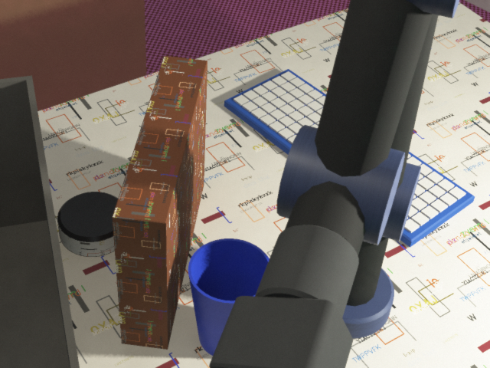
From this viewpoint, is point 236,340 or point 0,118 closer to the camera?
point 236,340

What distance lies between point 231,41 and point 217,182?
1952mm

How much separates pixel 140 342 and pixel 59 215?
0.653ft

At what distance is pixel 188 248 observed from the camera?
1041 mm

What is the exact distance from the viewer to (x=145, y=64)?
2.434 meters

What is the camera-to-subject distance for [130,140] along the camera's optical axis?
1198 mm

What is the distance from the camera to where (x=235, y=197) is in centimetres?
112.8

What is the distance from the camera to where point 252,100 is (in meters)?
1.251

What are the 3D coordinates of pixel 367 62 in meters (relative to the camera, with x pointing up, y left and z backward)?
(0.088, -0.089, -0.621)

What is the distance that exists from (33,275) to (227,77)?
467 millimetres

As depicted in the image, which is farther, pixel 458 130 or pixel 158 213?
pixel 458 130

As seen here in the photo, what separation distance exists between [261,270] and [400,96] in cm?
33.1

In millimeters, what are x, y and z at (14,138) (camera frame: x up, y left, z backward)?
(52, 261, -976)

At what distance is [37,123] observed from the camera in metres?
0.876

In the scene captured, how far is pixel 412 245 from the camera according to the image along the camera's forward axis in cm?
107.9

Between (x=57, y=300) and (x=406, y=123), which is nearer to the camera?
(x=406, y=123)

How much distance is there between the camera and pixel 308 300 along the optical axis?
23.65 inches

